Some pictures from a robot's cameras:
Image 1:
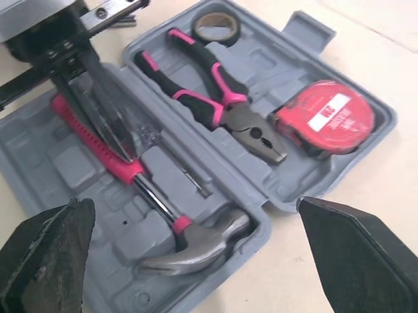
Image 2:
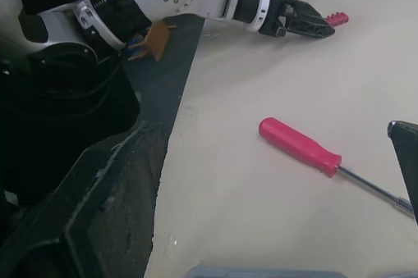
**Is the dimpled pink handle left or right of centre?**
right

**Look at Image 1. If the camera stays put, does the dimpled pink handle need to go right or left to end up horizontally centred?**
right

